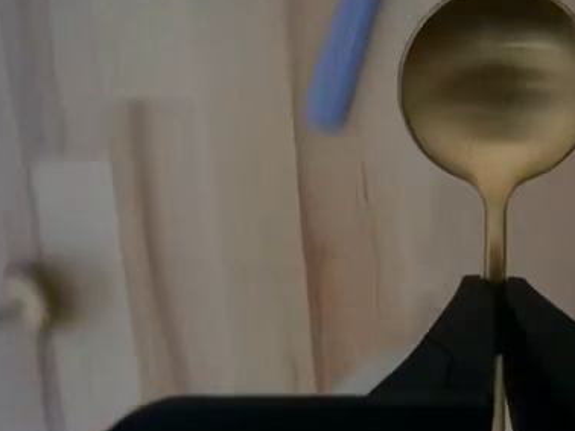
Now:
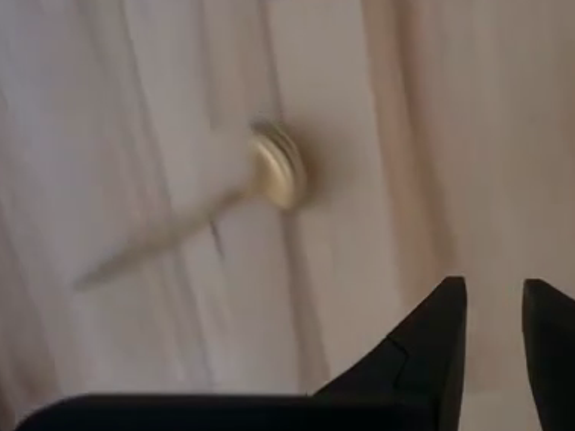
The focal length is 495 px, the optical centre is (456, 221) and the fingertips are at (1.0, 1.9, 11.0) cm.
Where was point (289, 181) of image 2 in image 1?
[44, 310]
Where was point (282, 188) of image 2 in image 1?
[38, 315]
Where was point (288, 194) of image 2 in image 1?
[43, 319]
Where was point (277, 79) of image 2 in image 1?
[38, 228]
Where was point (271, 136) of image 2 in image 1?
[29, 273]
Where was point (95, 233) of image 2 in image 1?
out of view
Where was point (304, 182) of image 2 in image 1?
[55, 309]
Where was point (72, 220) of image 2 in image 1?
out of view
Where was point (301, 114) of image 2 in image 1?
[57, 254]
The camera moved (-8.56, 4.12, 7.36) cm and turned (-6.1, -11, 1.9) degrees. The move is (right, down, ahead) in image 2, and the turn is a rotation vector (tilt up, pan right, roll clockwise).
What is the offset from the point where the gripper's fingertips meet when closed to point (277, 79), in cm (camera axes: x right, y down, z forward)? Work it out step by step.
Match in image 1: (38, 228)
Lens distortion: small
Corrected for the turn = (38, 228) rotated by (6.1, 11, -1.9) degrees = (178, 188)
Shift in y = 188 - 79 = 109 px
Pixels from centre = 188 - 221 = -33 px
Depth = (focal length · move down - pixels from centre · move ahead) / shift = (495 · 4.12 - (-33) · 7.36) / 109 = (2039.4 - (-242.88)) / 109 = 2282.28 / 109 = 20.9 cm
Right of the camera = (x - centre x) · depth / focal length = (277 - 456) · 20.9 / 495 = -7.6 cm
Down from the camera = (y - centre y) · depth / focal length = (79 - 221) · 20.9 / 495 = -6.0 cm
Offset = (right, down, depth) - fingertips = (-7.6, -6.0, 20.9) - (1.0, 1.9, 11.0) = (-8.6, -7.9, 9.9) cm
Between the fingers? no
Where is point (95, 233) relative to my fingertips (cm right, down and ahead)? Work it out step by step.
Match in image 1: out of view, so can't triangulate
Depth ≈ 25.5 cm
Right of the camera ≈ -18.9 cm
Down from the camera ≈ 0.7 cm
Offset = (right, down, depth) - fingertips = (-18.9, 0.7, 25.5) - (1.0, 1.9, 11.0) = (-19.9, -1.2, 14.5) cm
Between the fingers? no
